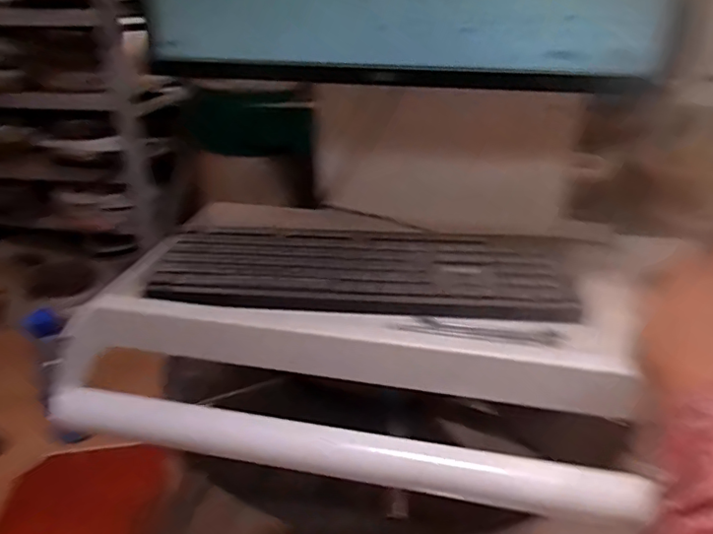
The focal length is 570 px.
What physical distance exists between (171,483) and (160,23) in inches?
22.81

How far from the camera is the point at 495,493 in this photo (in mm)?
437

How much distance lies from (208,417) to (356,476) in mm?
134

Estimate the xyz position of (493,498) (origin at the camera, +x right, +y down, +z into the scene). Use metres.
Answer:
(0.107, 0.179, 0.440)

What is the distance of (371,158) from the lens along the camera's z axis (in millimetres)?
681

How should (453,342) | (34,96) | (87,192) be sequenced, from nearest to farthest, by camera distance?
(453,342)
(34,96)
(87,192)

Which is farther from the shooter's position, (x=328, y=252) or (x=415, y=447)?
(x=328, y=252)

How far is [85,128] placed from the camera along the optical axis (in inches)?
82.71

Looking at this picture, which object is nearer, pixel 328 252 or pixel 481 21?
pixel 481 21

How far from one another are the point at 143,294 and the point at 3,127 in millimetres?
1793

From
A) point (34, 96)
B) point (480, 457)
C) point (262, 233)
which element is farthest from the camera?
point (34, 96)

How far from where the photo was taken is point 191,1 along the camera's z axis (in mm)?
578

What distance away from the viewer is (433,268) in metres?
0.577

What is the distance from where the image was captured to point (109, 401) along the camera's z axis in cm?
48.5

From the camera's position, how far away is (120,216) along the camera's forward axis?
239.3 centimetres

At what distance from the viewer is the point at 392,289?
564 mm

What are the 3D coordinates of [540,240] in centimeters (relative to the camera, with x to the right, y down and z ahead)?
(21.0, -3.0, 65.3)

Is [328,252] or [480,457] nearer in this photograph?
[480,457]

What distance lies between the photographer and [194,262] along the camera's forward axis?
60.7 cm

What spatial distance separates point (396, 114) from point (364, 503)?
441 millimetres

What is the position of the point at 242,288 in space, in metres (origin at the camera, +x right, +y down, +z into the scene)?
(-0.112, 0.021, 0.567)

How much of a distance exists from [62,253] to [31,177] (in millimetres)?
354

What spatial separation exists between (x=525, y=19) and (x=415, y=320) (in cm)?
28.8
